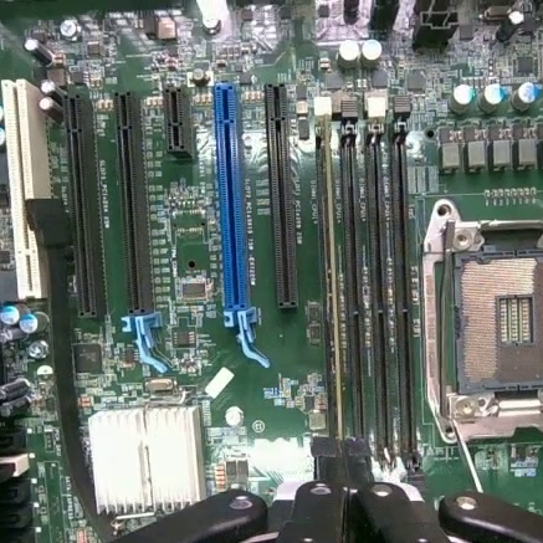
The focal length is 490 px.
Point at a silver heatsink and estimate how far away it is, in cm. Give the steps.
Pixel: (146, 452)
Edges: (91, 463), (202, 456)
Size in the image = sqrt((202 - 91)**2 + (463 - 456)**2) = 111 px
Actual size ~ 4.5 cm
Distance from the camera = focal length * actual size / size in the image = 490 * 4.5 / 111 = 19.9 cm
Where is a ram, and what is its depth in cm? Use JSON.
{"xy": [331, 272], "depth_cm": 20.6}
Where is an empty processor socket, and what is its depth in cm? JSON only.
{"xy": [515, 318], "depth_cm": 20.6}
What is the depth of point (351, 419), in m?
0.208
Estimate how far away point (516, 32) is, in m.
0.201
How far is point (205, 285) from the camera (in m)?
0.207
